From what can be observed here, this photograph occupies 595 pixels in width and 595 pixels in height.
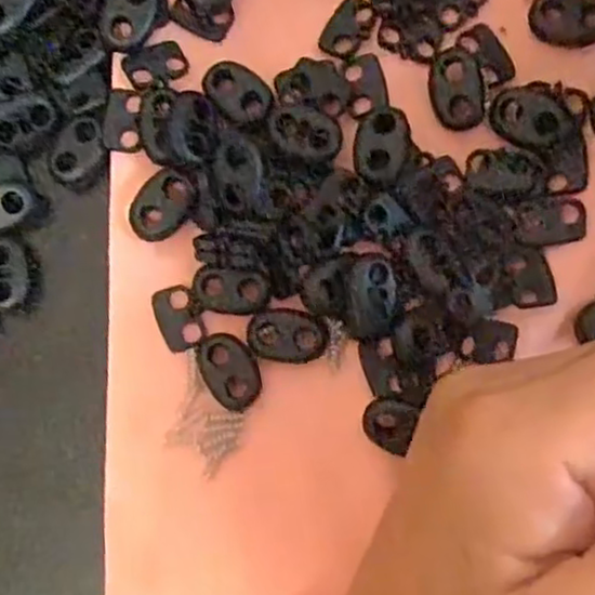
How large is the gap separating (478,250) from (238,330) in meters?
0.07

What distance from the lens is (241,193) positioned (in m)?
0.21

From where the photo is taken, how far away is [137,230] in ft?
0.70

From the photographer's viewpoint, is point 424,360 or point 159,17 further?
point 159,17

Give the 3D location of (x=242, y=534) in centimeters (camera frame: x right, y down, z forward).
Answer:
(-1.5, 6.6, 20.6)

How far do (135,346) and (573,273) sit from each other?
12.1cm

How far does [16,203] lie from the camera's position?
0.717 feet

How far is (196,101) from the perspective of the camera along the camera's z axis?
0.22 metres

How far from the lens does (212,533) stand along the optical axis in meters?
0.21

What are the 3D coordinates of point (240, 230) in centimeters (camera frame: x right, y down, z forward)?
(-1.6, -1.8, 20.9)

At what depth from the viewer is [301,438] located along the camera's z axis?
0.21 meters

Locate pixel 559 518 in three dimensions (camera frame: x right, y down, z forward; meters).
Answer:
(0.047, 0.040, 0.134)

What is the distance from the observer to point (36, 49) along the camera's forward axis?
0.721 ft

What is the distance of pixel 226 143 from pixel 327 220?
36 millimetres

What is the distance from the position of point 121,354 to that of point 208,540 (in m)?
0.06

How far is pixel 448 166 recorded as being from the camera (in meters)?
0.21

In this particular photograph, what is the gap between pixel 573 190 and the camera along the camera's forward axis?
0.21 m

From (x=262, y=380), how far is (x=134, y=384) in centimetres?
3.6
